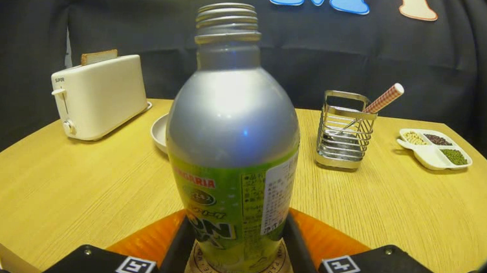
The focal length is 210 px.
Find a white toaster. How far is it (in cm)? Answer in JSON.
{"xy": [99, 96], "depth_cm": 31.6}
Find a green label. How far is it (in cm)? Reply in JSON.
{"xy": [234, 197], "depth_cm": 8.2}
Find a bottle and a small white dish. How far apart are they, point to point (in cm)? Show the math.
Bottle: pixel (231, 120), depth ≈ 7.3 cm
Small white dish: pixel (160, 126), depth ≈ 33.3 cm
Gap in the image plane ≈ 13.3 cm
Depth gap = 33.3 - 7.3 = 26.0 cm
Total distance = √(gap in the image plane² + depth gap²) = √(13.3² + 26.0²) = 29.2 cm
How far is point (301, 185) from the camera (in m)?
0.233
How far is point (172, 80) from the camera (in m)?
0.659
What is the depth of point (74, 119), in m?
0.299
